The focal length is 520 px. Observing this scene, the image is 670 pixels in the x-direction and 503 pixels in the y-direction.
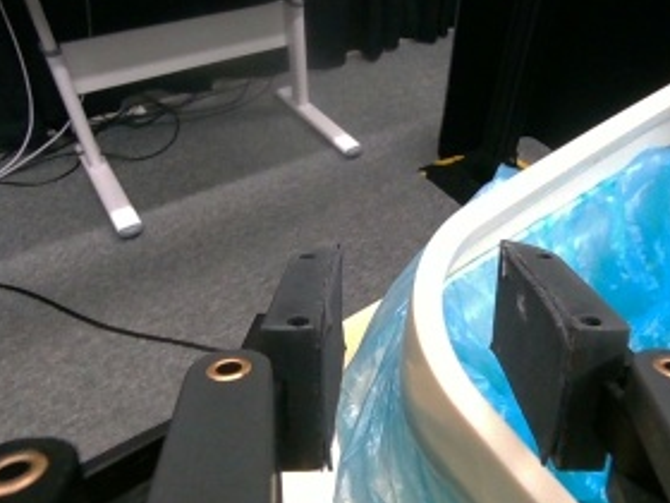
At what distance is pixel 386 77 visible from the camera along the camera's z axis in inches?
86.18

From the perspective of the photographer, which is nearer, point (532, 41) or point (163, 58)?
point (532, 41)

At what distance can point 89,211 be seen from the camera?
61.61 inches

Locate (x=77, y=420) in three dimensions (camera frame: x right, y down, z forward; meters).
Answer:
(-0.529, 0.349, 1.101)

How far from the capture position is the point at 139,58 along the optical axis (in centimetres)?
161.7

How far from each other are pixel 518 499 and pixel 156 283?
4.512 ft

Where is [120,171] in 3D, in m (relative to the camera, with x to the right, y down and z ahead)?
(-0.678, -0.255, 1.703)

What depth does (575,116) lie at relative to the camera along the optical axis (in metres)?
1.389

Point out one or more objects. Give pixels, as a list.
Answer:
- rim ring (436, 365)

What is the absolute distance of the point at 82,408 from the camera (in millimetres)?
1119

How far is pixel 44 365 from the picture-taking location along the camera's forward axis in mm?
1195

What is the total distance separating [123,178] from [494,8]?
119.6cm

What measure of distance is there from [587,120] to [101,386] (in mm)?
1370

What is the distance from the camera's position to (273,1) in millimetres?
1794

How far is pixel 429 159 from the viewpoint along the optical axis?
5.796 ft

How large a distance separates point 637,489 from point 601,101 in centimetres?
146.2

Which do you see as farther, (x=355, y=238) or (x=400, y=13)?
(x=400, y=13)

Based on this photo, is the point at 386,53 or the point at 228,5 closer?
the point at 228,5
